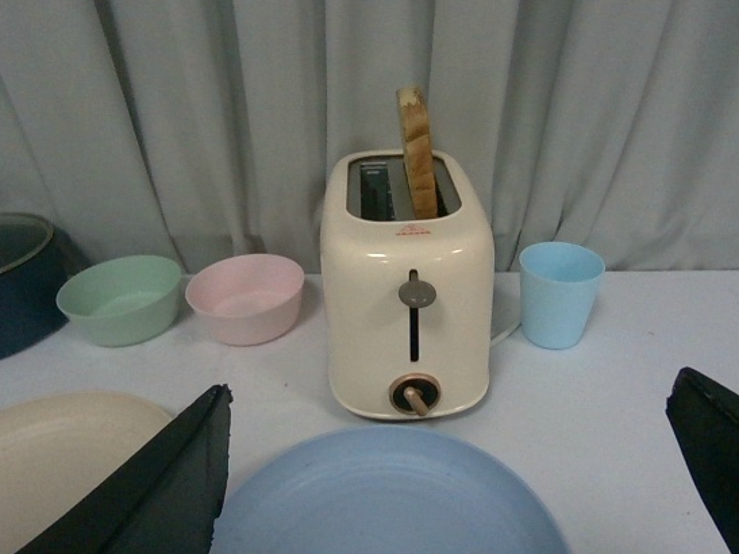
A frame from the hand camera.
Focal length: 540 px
farther object (the light blue plate @ <392, 511> | the spot at pixel <253, 453>): The spot at pixel <253, 453>
extra depth of the spot at pixel <24, 8> over the spot at pixel <276, 484>: 9.1 centimetres
estimated 3D distance, the light blue plate @ <392, 511> to the spot at pixel <516, 446>: 11.3 centimetres
the spot at pixel <516, 446> z-depth: 41.1 centimetres
